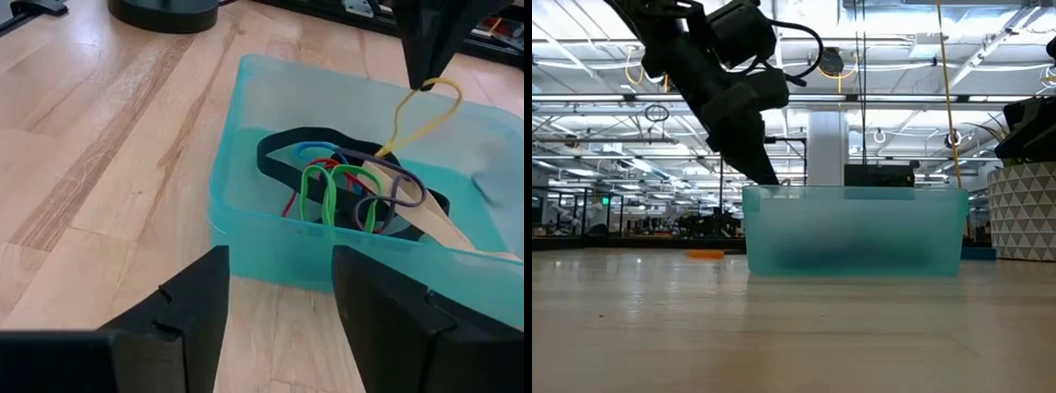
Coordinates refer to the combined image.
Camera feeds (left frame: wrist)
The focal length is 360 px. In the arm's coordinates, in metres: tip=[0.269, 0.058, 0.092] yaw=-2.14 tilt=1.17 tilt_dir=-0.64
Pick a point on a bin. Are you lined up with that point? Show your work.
Bin: at (266, 236)
Going straight down, the gripper lands at: (235, 381)
Error right in the image ≈ 0.009 m
Error up in the image ≈ 0.059 m
Image right, in the arm's axes = (cos(yaw), sin(yaw)) = (cos(-2.14), sin(-2.14)) = (-0.539, -0.842)
Image up, in the arm's axes = (-sin(yaw), cos(yaw)) = (0.842, -0.539)
Move = error right × image right + error up × image up = 0.009 × (-0.539, -0.842) + 0.059 × (0.842, -0.539) = (0.045, -0.039) m
Target = tip + move = (0.269, 0.058) + (0.045, -0.039) = (0.314, 0.019) m
Distance to move = √(0.045² + (-0.039)²) = 0.060 m
Lined up (within 0.02 m)? 0.060 ≥ 0.02, so no
